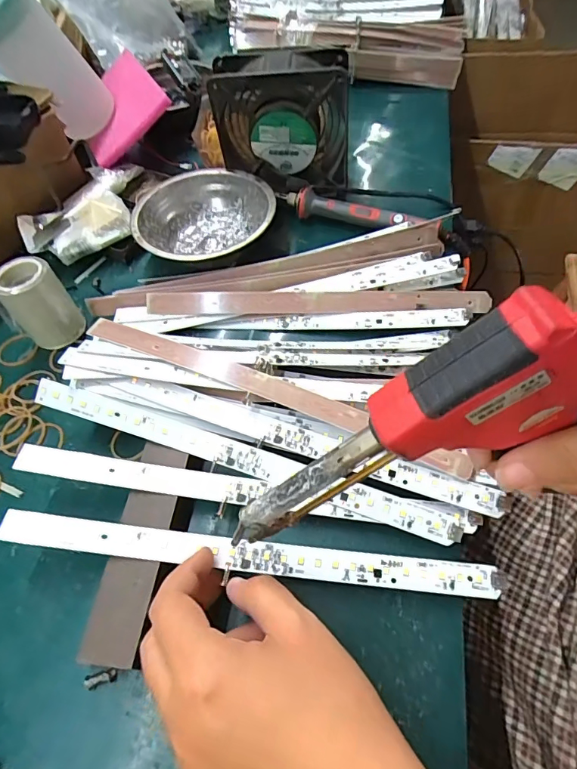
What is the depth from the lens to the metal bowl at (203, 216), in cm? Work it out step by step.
Edges: (131, 214), (275, 213)
Real size across the view ≈ 13.5 cm
Size in the image = √((275 - 131)² + (214 - 213)²) = 144 px
Focal length ≈ 460 px
Distance from the camera = focal length × real size / size in the image = 460 × 13.5 / 144 = 43.1 cm
